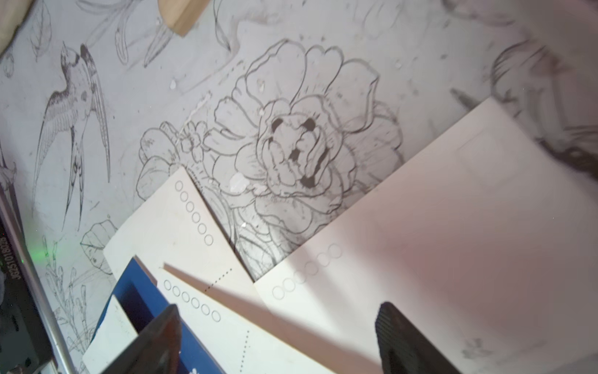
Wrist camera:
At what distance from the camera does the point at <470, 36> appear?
11.2 cm.
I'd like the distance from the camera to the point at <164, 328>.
8.0 cm.
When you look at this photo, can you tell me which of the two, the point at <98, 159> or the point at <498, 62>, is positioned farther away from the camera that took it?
The point at <98, 159>.
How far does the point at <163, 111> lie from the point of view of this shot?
16.3 cm.
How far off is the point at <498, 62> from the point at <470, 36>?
1.5 cm.
